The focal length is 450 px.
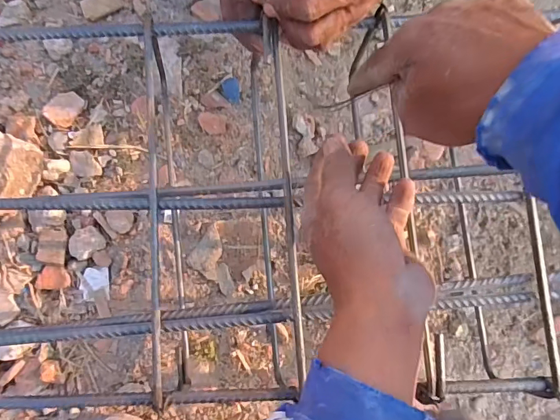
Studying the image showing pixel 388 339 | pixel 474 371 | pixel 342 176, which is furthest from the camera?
pixel 474 371

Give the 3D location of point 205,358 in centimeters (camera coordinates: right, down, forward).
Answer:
(-8.9, 17.6, 51.9)

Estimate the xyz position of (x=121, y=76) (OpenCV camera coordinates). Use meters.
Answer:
(-0.190, -0.158, 0.550)

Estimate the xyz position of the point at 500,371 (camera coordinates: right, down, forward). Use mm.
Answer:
(277, 205, 564)

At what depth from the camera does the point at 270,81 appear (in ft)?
1.885

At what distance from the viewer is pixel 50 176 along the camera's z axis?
0.516 metres

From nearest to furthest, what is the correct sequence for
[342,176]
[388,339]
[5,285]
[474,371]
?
[388,339]
[342,176]
[5,285]
[474,371]

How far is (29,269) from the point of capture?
51.2 cm

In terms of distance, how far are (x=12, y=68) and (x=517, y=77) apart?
1.786 ft

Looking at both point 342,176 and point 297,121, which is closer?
point 342,176

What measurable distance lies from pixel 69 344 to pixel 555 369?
1.606 ft

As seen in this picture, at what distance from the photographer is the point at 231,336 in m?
0.532

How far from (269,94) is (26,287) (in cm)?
37.0

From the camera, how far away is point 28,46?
1.784 ft

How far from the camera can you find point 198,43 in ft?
1.844

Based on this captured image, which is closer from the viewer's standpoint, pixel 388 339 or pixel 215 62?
pixel 388 339

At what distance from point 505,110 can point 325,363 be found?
158 millimetres

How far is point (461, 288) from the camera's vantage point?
22.49 inches

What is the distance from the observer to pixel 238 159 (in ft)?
1.842

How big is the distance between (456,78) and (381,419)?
18.0 centimetres

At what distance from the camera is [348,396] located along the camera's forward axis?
23.4 centimetres

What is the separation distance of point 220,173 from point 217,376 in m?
0.243

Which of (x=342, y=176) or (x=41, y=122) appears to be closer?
(x=342, y=176)
